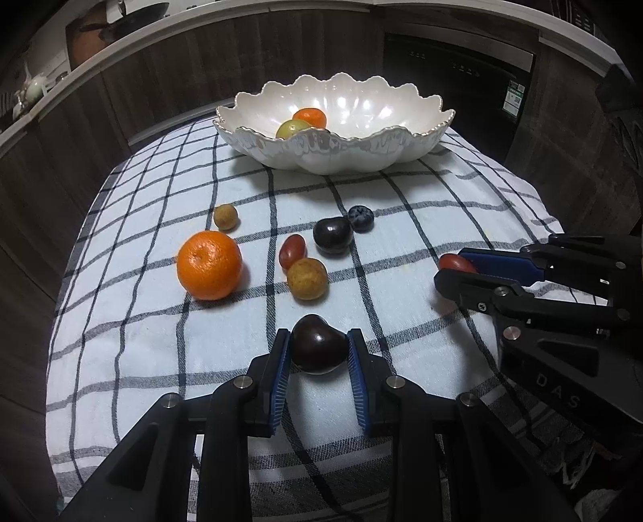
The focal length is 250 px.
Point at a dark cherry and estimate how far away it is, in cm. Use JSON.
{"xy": [318, 348], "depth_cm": 10.4}
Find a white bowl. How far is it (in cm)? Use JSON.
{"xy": [386, 145], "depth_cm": 17.3}
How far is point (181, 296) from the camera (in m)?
0.164
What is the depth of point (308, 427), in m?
0.112
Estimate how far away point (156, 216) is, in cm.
22.2
